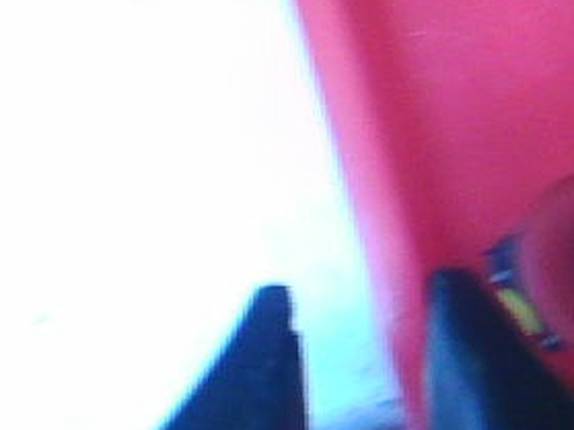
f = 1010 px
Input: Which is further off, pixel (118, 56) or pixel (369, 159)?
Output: pixel (118, 56)
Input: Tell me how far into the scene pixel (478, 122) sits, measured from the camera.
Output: It's roughly 277 mm from the lens.
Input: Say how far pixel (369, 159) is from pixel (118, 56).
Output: roughly 87 mm
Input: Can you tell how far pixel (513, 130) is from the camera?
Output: 275 mm or so.
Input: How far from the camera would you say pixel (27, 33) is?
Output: Pixel (27, 33) sits about 297 mm away.
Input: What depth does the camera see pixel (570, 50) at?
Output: Close to 273 mm.
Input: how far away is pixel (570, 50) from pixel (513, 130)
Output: approx 28 mm
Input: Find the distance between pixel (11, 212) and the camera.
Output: 297 mm or so.
